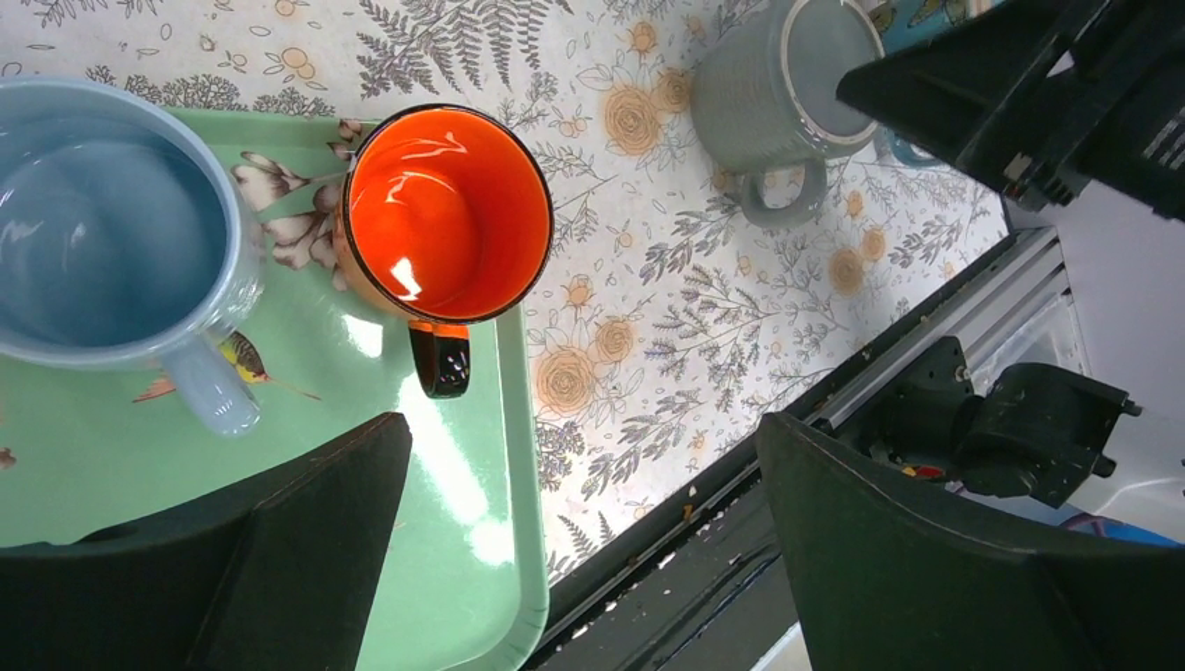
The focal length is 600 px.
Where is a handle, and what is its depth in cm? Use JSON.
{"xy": [438, 338], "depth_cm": 25.4}
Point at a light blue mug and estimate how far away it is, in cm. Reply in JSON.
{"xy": [129, 248], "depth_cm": 26.1}
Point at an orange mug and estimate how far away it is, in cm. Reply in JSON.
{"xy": [446, 220], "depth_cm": 32.3}
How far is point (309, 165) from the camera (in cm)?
29.6
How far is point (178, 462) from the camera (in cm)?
27.3
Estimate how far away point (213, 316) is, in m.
0.215
